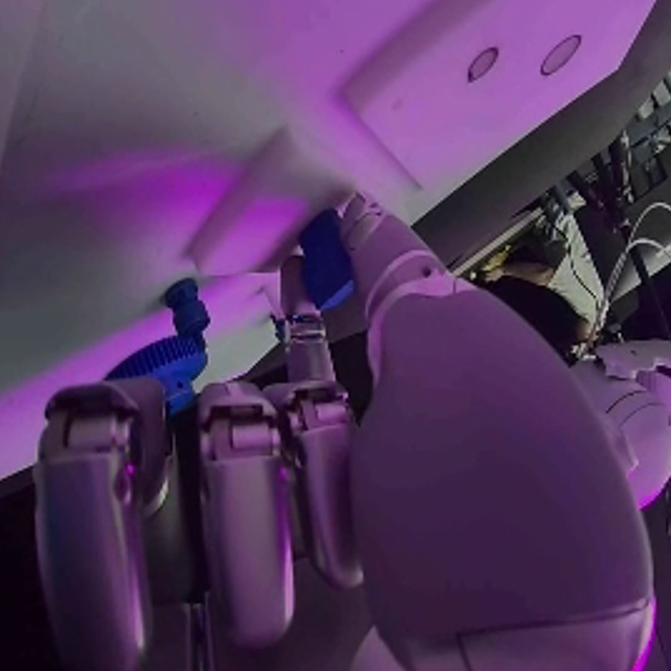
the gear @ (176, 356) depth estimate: 6.0 inches
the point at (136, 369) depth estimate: 5.5 inches
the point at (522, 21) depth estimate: 3.0 inches
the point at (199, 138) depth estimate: 2.8 inches
